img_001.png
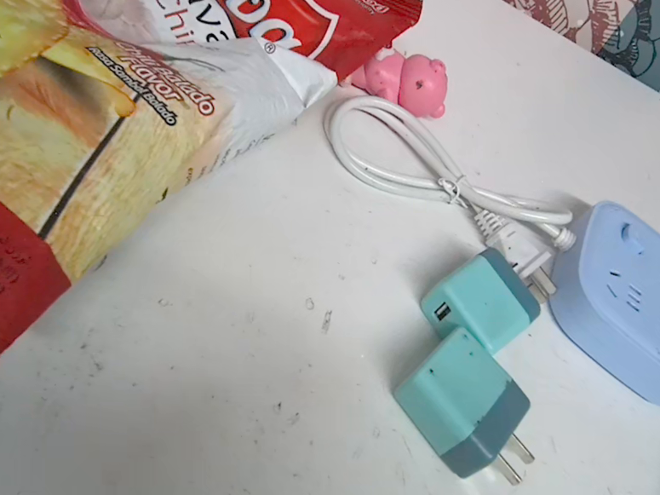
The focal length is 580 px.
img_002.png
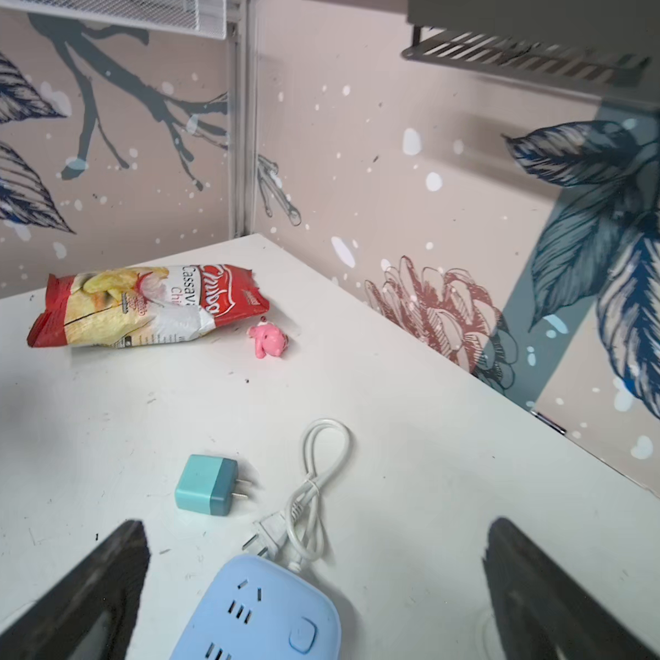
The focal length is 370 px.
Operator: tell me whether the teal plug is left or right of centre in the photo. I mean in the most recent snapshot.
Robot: left
